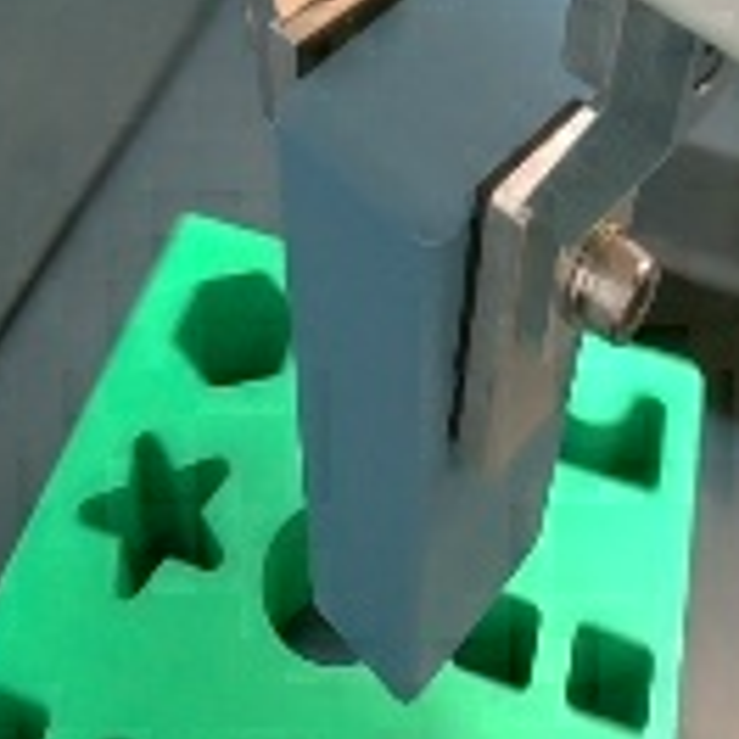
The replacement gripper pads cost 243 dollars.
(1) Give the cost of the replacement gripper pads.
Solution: The replacement gripper pads cost 243 dollars.
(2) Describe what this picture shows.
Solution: A metal gripper holds a blue-grey block with a pointed lower end over a green board with variously shaped holes, including a star and a hexagon.
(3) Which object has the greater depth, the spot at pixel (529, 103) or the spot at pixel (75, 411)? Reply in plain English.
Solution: The more distant is the spot at pixel (75, 411).
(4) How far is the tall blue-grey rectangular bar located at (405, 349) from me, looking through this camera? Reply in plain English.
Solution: Looks like 12.8 cm.
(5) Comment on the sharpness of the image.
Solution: Blurry and low-resolution.
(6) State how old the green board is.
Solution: Can't tell from the photo.
